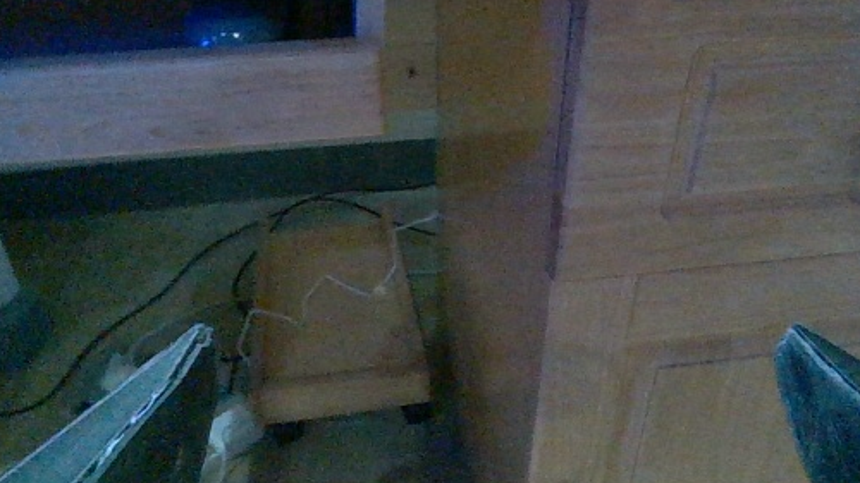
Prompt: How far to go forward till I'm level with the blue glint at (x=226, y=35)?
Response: 24.0 centimetres

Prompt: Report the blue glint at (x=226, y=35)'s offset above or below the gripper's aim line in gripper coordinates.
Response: 2.4 centimetres down

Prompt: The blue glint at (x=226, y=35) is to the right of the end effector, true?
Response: no

